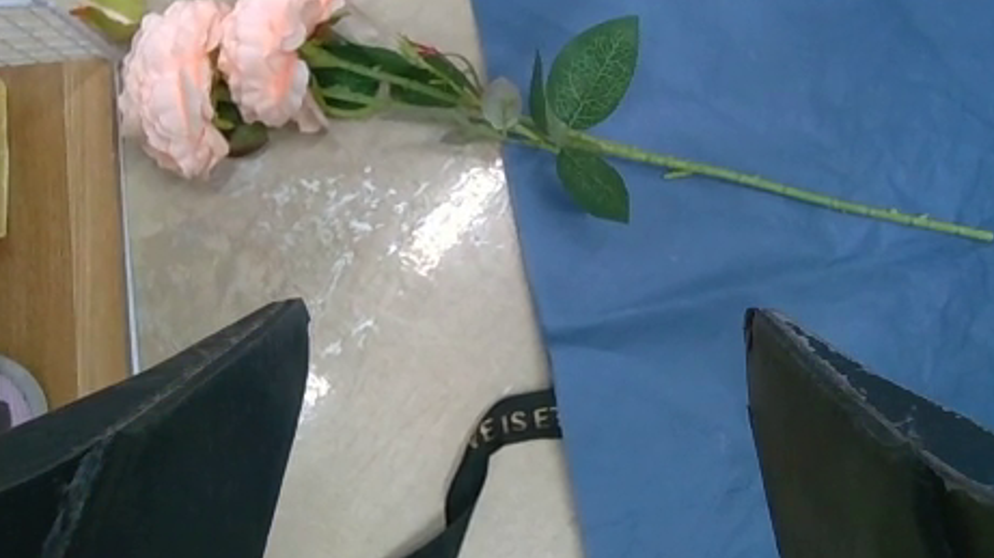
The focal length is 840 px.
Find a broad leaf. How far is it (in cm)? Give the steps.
Location: (591, 72)
Endpoints: (561, 117), (632, 17)
Apparent size = sqrt((632 - 561)^2 + (117 - 17)^2) = 123 px
Physical size ≈ 5.1 cm
Distance from the camera = focal length * physical size / apparent size = 840 * 5.1 / 123 = 34.8 cm
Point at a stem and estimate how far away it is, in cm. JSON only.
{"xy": [678, 166], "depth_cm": 43.4}
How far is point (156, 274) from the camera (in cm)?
38.9
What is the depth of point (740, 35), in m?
0.456
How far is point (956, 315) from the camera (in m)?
0.449
